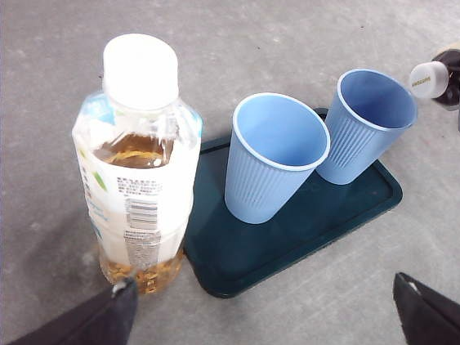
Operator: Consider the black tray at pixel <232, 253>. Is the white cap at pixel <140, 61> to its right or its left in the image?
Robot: left
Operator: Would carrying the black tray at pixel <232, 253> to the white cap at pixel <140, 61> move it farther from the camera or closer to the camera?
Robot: closer
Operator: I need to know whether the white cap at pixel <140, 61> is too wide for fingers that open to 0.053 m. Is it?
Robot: no
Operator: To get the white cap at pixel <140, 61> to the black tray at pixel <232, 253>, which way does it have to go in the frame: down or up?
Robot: down
